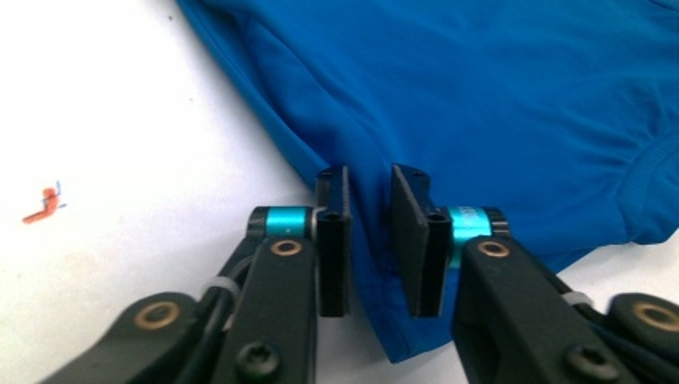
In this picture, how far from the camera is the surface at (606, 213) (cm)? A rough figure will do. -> 15 centimetres
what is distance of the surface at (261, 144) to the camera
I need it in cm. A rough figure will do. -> 12 centimetres
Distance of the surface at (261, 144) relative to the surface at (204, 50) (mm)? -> 56 millimetres
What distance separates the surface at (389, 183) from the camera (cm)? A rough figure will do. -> 11 centimetres
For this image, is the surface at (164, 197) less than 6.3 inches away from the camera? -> yes
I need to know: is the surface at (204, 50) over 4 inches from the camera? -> yes
